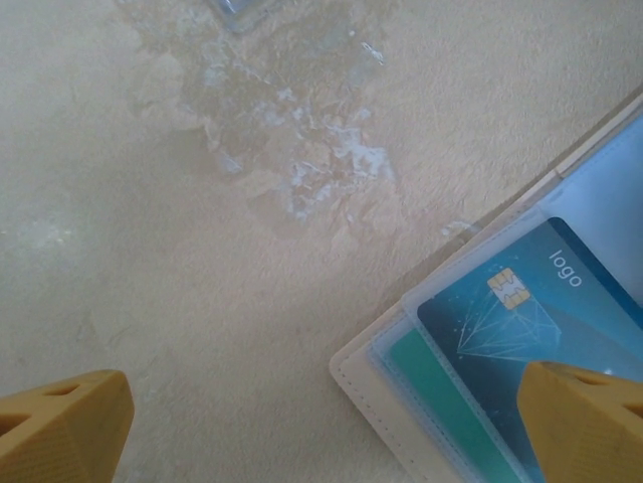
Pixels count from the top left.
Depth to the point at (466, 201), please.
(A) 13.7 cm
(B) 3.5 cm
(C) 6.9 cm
(A) 13.7 cm
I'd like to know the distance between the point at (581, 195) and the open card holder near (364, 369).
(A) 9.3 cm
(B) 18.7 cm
(A) 9.3 cm
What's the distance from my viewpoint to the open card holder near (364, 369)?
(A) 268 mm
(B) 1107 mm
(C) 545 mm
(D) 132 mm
(D) 132 mm
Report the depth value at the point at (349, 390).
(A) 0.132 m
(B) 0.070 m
(A) 0.132 m
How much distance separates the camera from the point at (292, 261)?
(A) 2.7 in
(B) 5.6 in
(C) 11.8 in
(B) 5.6 in
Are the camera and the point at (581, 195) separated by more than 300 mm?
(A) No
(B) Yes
(A) No
